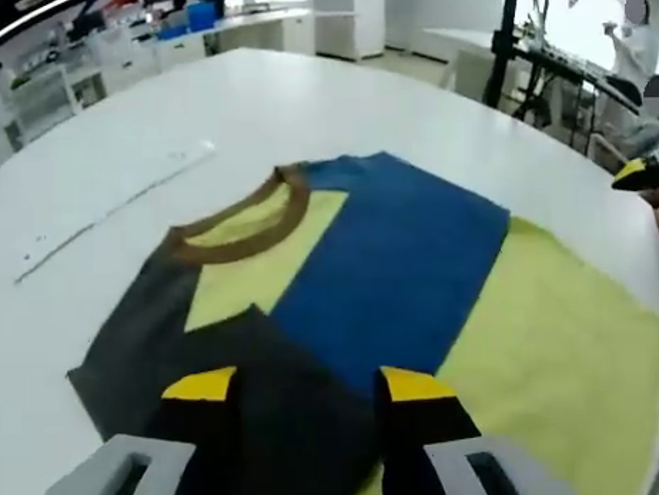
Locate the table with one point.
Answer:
[10,337]

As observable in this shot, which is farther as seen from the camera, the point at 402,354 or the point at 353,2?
the point at 353,2

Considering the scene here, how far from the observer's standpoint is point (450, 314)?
185 millimetres

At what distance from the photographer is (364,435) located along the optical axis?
0.443 ft

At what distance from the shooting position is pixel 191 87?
0.524m

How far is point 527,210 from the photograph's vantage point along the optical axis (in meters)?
0.264

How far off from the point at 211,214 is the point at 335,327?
0.508 feet

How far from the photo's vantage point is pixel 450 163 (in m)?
0.317

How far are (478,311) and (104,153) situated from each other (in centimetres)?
50.6

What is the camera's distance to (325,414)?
0.469 ft

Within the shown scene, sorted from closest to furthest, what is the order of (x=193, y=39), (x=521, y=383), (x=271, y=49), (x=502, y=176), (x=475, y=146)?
(x=521, y=383) < (x=502, y=176) < (x=475, y=146) < (x=193, y=39) < (x=271, y=49)

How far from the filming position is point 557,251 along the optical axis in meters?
0.220

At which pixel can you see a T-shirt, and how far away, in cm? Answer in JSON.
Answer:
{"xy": [398, 266], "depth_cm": 21.0}

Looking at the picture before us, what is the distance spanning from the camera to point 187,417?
7.4cm

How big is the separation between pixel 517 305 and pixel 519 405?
0.243 ft

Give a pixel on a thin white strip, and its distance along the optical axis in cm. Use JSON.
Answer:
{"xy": [110, 211], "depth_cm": 26.0}

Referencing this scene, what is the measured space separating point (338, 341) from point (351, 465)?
0.242ft

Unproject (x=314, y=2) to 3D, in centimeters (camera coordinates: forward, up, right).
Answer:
(319.8, 340.6, -13.3)

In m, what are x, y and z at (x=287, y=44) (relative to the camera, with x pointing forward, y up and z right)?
(2.349, 1.883, -0.357)

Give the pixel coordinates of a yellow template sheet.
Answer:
(559,365)

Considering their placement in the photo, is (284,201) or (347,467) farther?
(284,201)
